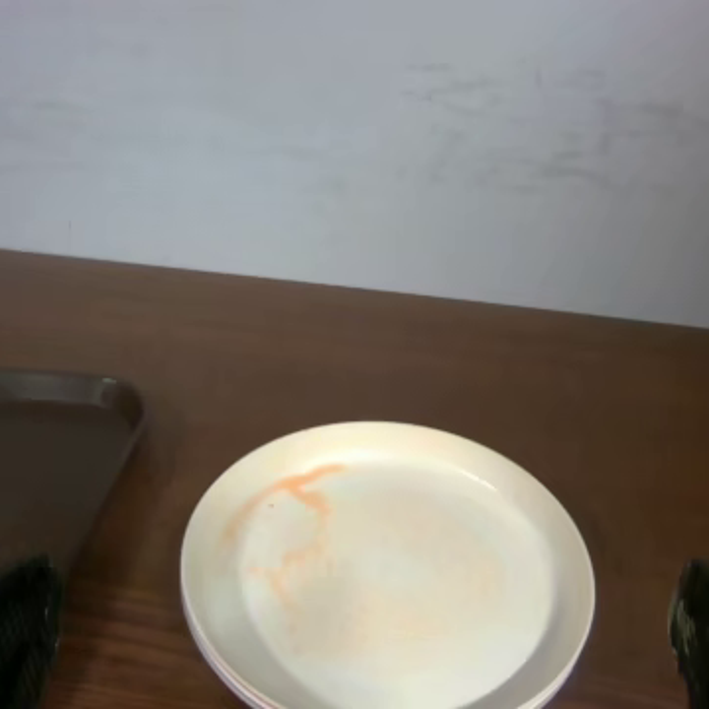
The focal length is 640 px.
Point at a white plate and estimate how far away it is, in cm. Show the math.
Location: (388, 583)
Opposite edges: (182, 566), (589, 566)
Span in pixels = 589 - 182 = 407 px
Physical span ≈ 18.8 cm
Depth = focal length × physical span / span in pixels = 640 × 18.8 / 407 = 29.6 cm
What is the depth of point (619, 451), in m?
0.42
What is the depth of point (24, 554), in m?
0.31
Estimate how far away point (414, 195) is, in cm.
58.3
